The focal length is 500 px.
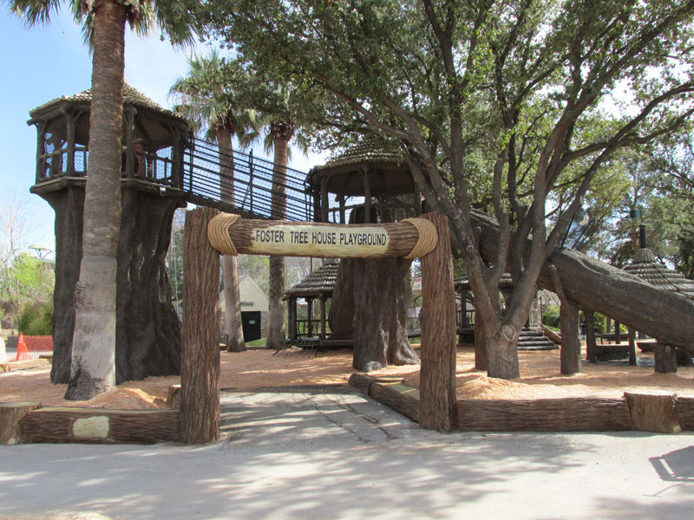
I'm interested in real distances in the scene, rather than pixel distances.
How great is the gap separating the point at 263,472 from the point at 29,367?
14993 mm

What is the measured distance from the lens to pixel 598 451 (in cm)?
523

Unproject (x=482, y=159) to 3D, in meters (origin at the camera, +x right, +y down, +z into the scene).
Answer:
(4.53, -3.34, 16.55)

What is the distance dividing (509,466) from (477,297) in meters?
5.33

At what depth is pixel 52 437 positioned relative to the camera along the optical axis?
6039 millimetres

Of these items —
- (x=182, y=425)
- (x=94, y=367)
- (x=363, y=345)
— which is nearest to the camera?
(x=182, y=425)

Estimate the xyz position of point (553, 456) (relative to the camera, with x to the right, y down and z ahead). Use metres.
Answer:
(2.14, 2.03, 5.12)

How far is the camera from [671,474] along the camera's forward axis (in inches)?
174

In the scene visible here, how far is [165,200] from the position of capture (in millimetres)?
12477

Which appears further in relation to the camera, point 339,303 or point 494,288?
point 339,303

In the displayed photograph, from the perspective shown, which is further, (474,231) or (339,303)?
(339,303)

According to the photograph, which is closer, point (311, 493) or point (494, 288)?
point (311, 493)

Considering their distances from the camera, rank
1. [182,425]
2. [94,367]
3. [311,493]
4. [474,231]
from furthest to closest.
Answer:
[474,231]
[94,367]
[182,425]
[311,493]

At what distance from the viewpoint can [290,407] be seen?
830cm

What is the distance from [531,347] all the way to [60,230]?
1577 cm

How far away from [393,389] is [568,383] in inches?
158

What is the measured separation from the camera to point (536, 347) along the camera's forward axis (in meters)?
18.6

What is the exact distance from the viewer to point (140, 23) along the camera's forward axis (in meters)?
11.4

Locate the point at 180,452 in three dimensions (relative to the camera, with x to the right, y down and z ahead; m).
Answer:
(-1.85, 2.15, 5.53)

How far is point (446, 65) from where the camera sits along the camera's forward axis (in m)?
10.5

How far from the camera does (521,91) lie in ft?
35.2

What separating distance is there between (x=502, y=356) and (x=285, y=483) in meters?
6.50

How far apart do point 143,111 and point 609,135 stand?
11.9 m
